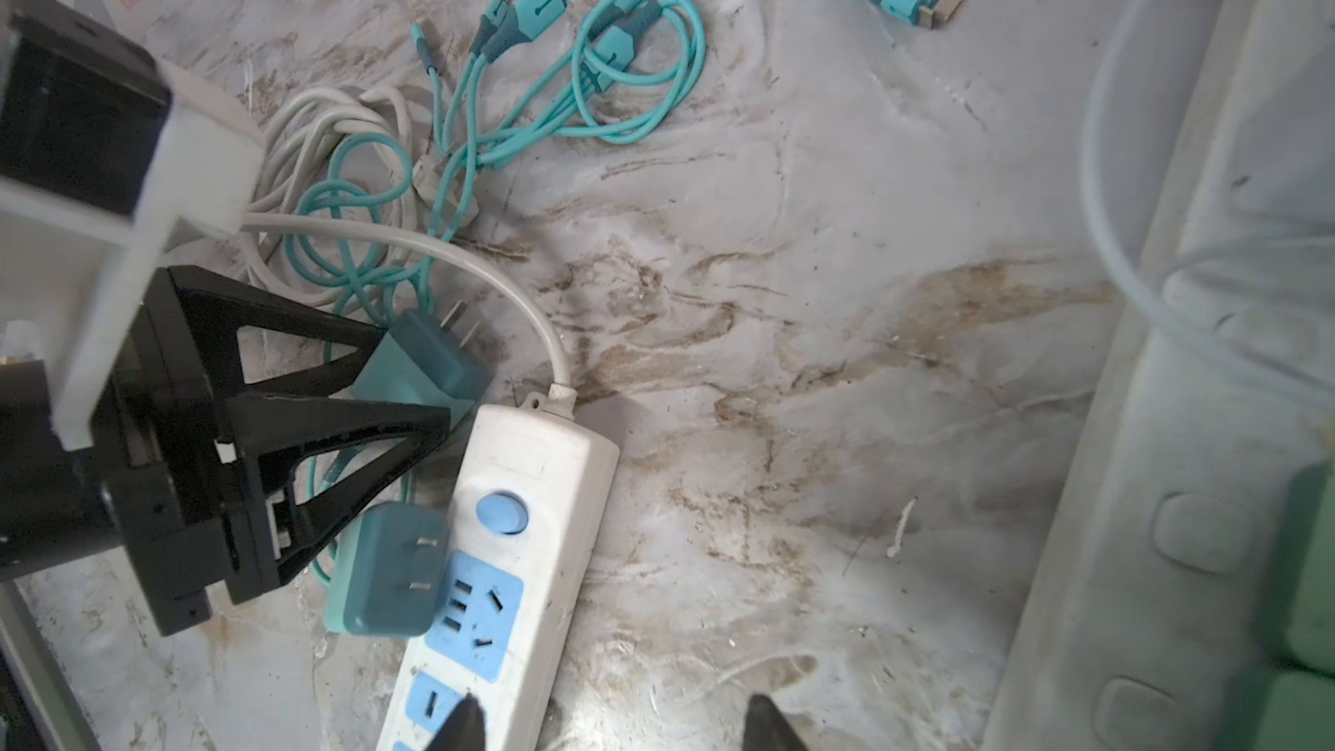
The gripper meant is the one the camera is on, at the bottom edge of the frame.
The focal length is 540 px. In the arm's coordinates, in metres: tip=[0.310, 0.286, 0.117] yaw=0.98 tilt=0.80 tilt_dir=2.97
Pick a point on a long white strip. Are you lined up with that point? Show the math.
Long white strip: at (1105, 574)
Where the gripper would land if lowered straight down: (729, 652)
Offset right in the picture ≈ 0.095 m
Offset up in the picture ≈ 0.025 m
Picture right, in the arm's axes = (cos(yaw), sin(yaw)) = (cos(0.98), sin(0.98)) = (0.557, 0.830)
Picture up, in the arm's axes = (-sin(yaw), cos(yaw)) = (-0.830, 0.557)
Move = offset right × picture right + offset up × picture up = 0.095 × (0.557, 0.830) + 0.025 × (-0.830, 0.557) = (0.032, 0.093) m
New position = tip + move = (0.310, 0.286) + (0.032, 0.093) = (0.342, 0.379) m
Length of the move = √(0.032² + 0.093²) = 0.098 m
Lined up (within 0.02 m)? 0.098 ≥ 0.02, so no
